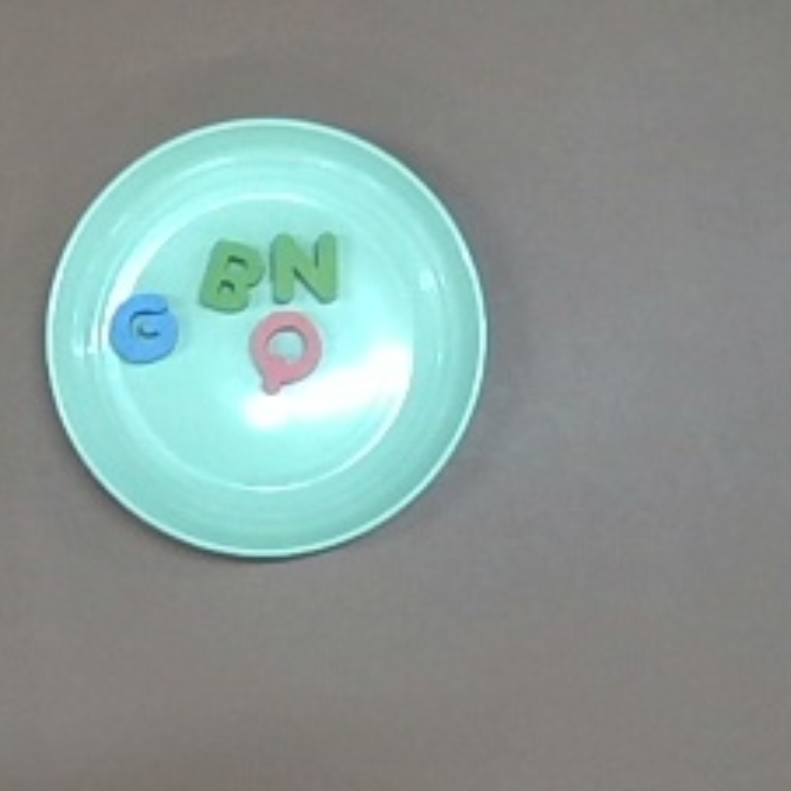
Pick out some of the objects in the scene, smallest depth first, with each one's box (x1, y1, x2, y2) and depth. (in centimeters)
1. green letter: [270, 234, 340, 304]; 62.9 cm
2. light green plate: [46, 119, 486, 556]; 63.0 cm
3. blue letter: [108, 294, 178, 364]; 63.1 cm
4. green letter: [200, 242, 266, 315]; 63.1 cm

